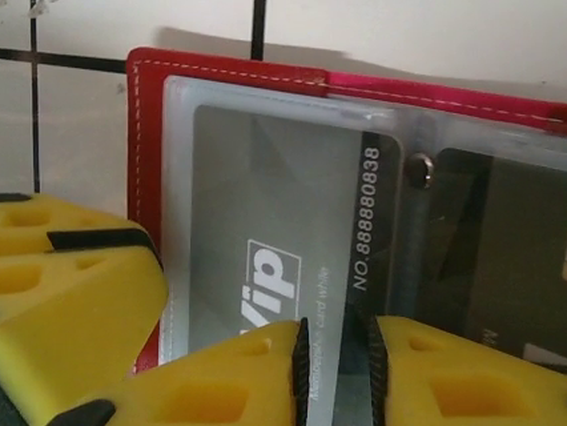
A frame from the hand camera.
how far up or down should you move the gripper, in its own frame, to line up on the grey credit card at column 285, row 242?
0.7 cm up.
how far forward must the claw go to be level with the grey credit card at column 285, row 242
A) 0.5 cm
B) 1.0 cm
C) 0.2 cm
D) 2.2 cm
D
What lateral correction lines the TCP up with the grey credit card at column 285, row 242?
1.1 cm to the left.
